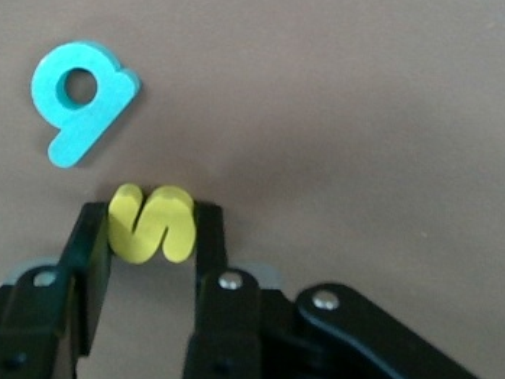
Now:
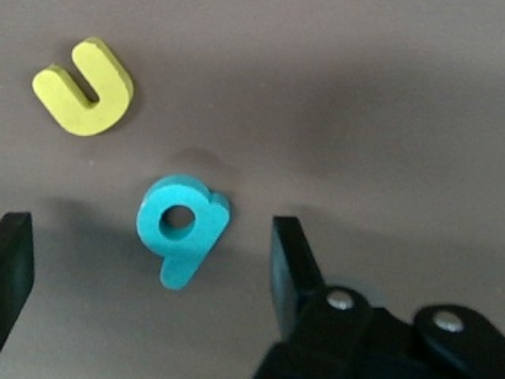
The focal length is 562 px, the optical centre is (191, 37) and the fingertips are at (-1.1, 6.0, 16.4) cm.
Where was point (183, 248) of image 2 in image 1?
[78, 120]
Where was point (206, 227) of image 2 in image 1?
[107, 100]
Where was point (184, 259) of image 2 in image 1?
[77, 133]
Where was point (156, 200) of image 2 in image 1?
[58, 59]
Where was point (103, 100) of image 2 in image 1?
out of view
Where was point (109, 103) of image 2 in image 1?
out of view
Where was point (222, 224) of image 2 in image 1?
[125, 99]
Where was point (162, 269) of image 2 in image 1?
[52, 141]
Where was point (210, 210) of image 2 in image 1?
[115, 80]
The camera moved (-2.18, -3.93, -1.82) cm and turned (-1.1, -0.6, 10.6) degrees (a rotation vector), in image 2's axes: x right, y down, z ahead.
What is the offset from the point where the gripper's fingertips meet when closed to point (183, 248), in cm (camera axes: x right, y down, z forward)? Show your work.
Same point in image 1: (78, 120)
Lens distortion: small
With the camera's turn undone = (78, 120) rotated by (1.1, 0.6, -10.6) degrees = (101, 128)
Parallax in y = 128 - 248 = -120 px
Pixels from centre = 128 - 37 = 91 px
Depth = (focal length · move down - pixels from centre · move ahead) / parallax = (562 · (-3.93) - 91 · (-1.82)) / (-120) = (-2208.66 - (-165.62)) / (-120) = -2043.04 / (-120) = 17.0 cm
Right of the camera = (x - centre x) · depth / focal length = (183 - 191) · 17.0 / 562 = -0.2 cm
Down from the camera = (y - centre y) · depth / focal length = (248 - 37) · 17.0 / 562 = 6.4 cm
Offset = (right, down, depth) - fingertips = (-0.2, 6.4, 17.0) - (-1.1, 6.0, 16.4) = (0.9, 0.4, 0.6) cm
Between the fingers? maybe
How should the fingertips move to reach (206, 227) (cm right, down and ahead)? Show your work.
Same point in image 1: (107, 100)
Lens distortion: small
With the camera's turn undone = (107, 100) rotated by (1.1, 0.6, -10.6) degrees = (125, 103)
Parallax in y = 103 - 227 = -124 px
Pixels from centre = 103 - 37 = 66 px
Depth = (focal length · move down - pixels from centre · move ahead) / parallax = (562 · (-3.93) - 66 · (-1.82)) / (-124) = (-2208.66 - (-120.12)) / (-124) = -2088.54 / (-124) = 16.8 cm
Right of the camera = (x - centre x) · depth / focal length = (206 - 191) · 16.8 / 562 = 0.4 cm
Down from the camera = (y - centre y) · depth / focal length = (227 - 37) · 16.8 / 562 = 5.7 cm
Offset = (right, down, depth) - fingertips = (0.4, 5.7, 16.8) - (-1.1, 6.0, 16.4) = (1.5, -0.3, 0.4) cm
Between the fingers? maybe
